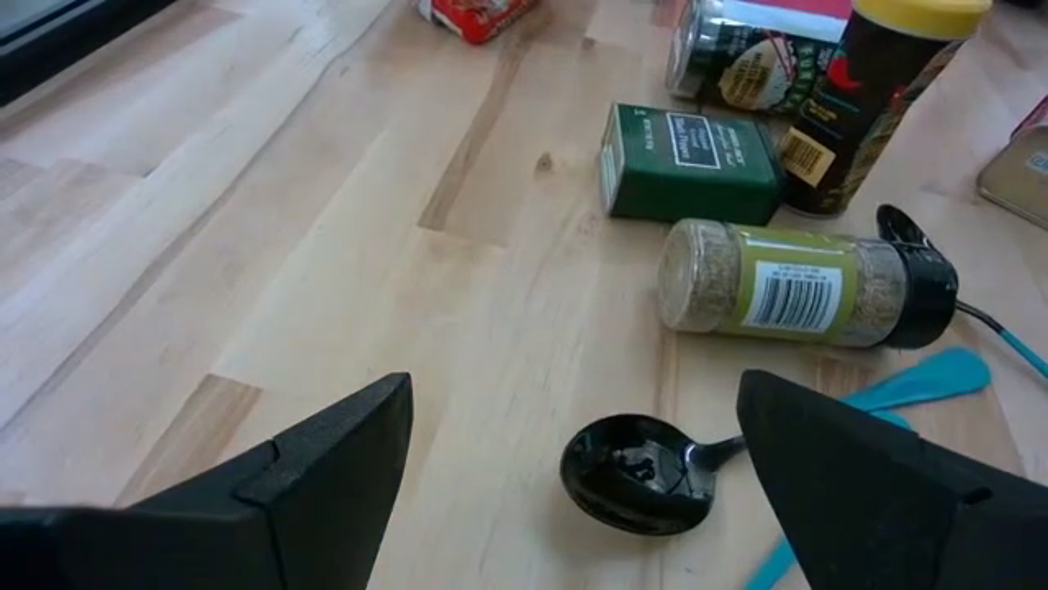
Which way, left or right, should the robot turn its wrist to bring the herb jar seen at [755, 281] to the middle of the picture?
=> right
From the middle of the image, which direction, right or left, should a sideways sweep go so that it meets the herb jar on its way to the border?
=> right
